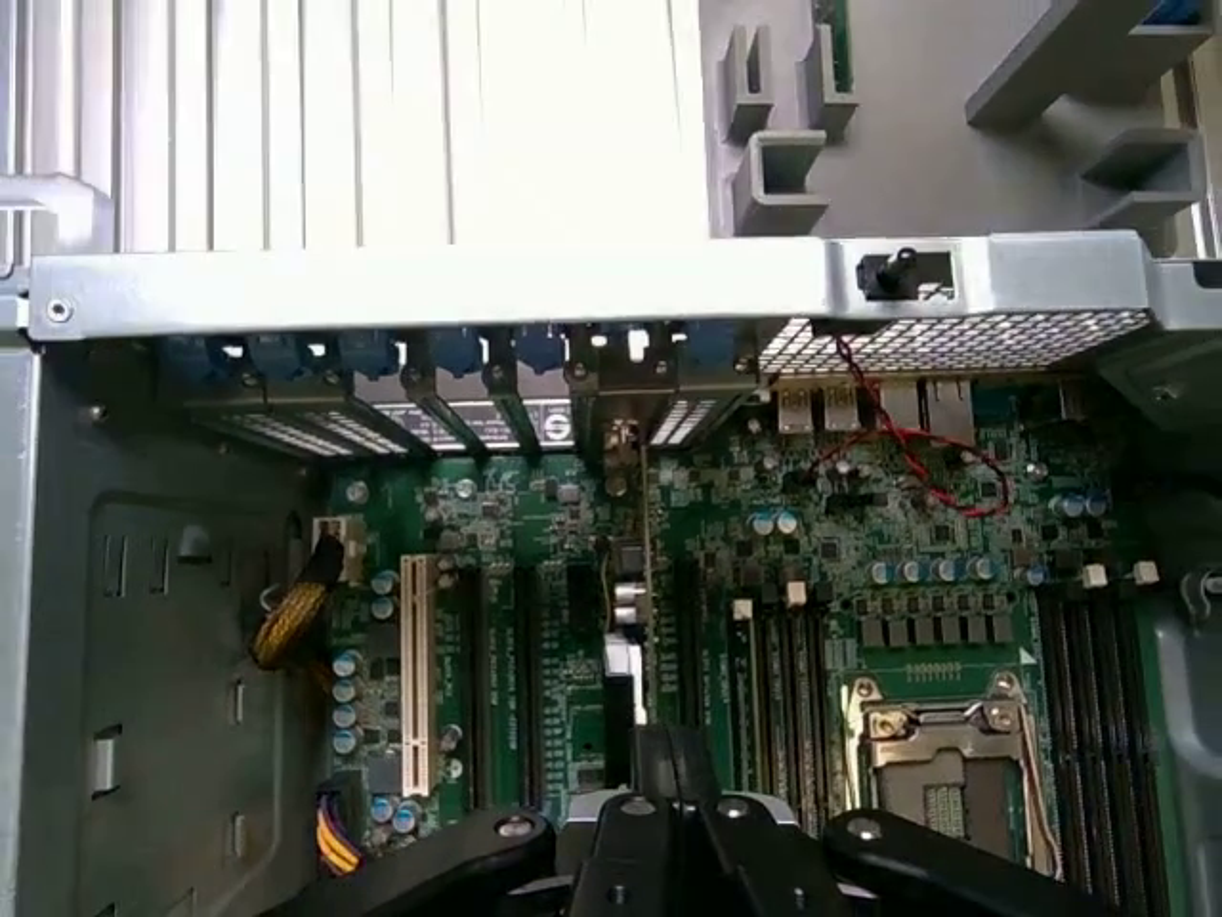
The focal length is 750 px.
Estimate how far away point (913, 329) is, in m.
0.217
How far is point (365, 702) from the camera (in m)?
0.281
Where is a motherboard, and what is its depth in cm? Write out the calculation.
Location: (867, 644)
Edge pixels: (329, 684), (1151, 643)
Span in the image = sqrt((1151 - 329)^2 + (684 - 643)^2) = 823 px
True span ≈ 31.9 cm
Distance from the camera = focal length * true span / span in the image = 750 * 31.9 / 823 = 29.1 cm
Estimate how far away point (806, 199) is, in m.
0.289
